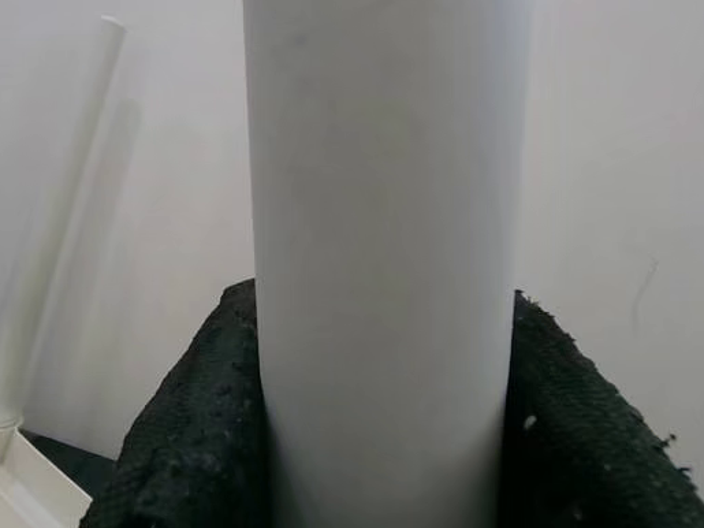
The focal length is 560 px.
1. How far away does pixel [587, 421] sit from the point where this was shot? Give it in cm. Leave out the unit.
6.1
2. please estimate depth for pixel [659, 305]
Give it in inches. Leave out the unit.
22.1
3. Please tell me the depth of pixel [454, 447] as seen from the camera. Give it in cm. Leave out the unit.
6.4
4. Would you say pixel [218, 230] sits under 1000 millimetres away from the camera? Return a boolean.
True
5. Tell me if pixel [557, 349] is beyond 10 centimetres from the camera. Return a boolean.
False
